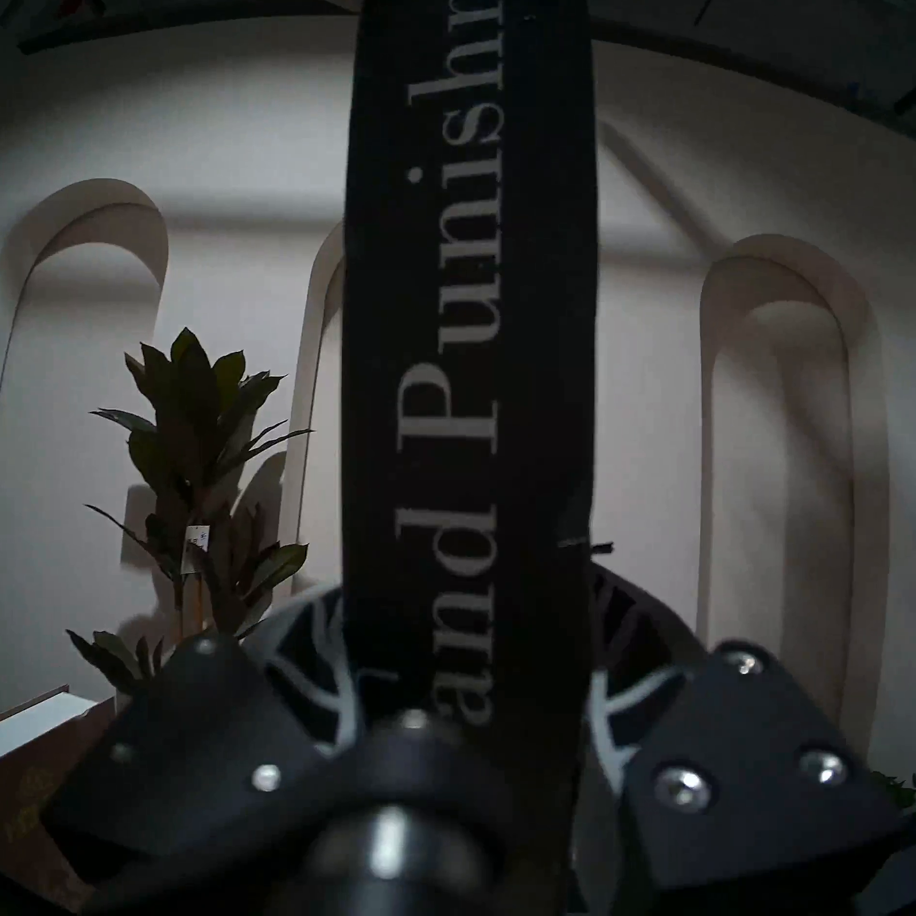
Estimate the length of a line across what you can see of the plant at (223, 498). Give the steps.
Real span ≈ 71.6 cm
Endpoints: (125, 356), (280, 581)
Span in pixels = sqrt((280 - 125)^2 + (581 - 356)^2) = 273 px
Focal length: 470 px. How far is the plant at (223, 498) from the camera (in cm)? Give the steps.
Depth = focal length * real span / span in pixels = 470 * 71.6 / 273 = 123.3 cm
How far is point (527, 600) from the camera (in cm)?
7.8
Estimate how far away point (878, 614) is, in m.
1.476
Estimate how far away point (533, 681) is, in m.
0.078
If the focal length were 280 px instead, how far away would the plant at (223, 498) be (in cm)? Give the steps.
Depth = focal length * real span / span in pixels = 280 * 71.6 / 273 = 73.4 cm
